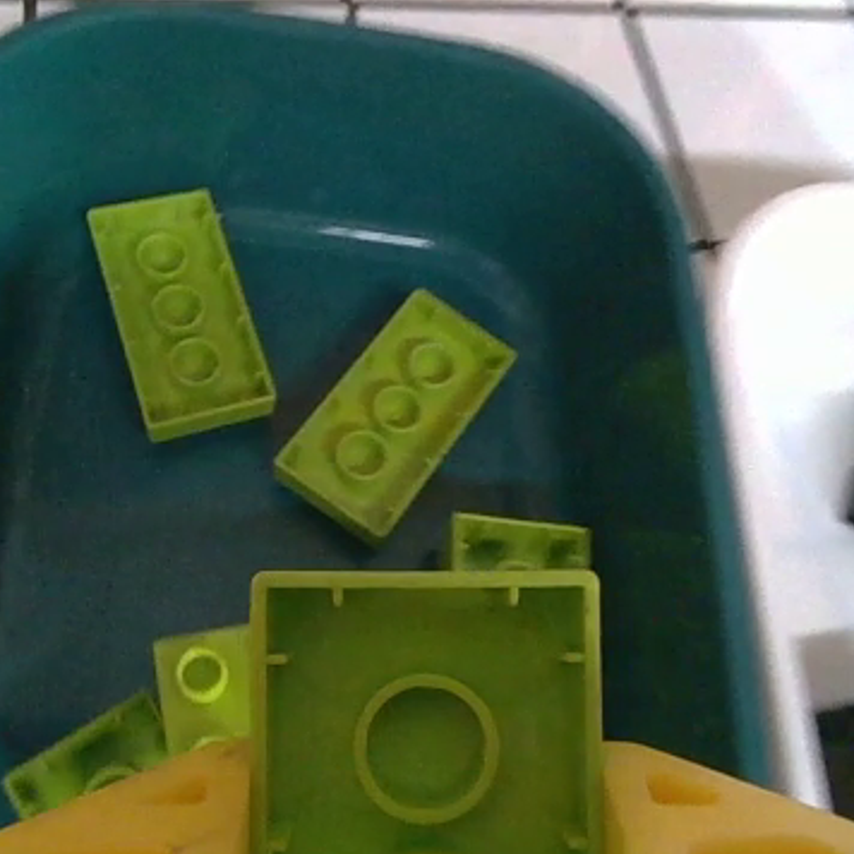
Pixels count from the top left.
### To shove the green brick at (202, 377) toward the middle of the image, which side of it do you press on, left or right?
left

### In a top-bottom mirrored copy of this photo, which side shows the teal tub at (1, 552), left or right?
left

